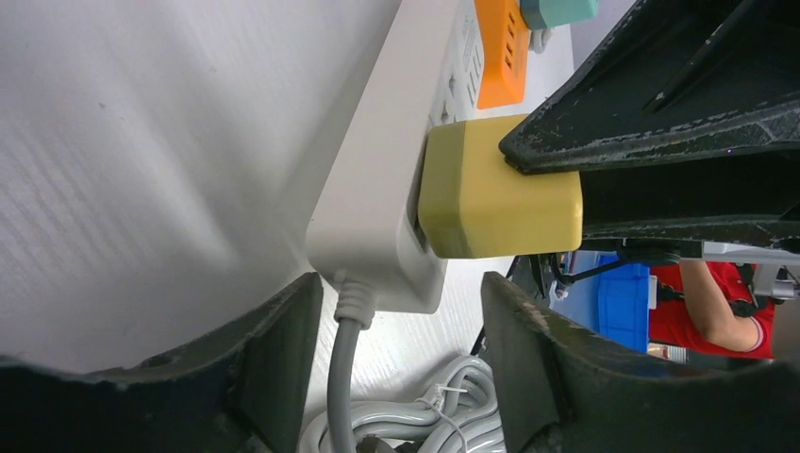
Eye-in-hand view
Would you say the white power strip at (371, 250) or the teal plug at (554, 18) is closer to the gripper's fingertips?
white power strip

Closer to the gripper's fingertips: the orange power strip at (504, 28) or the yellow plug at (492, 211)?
yellow plug

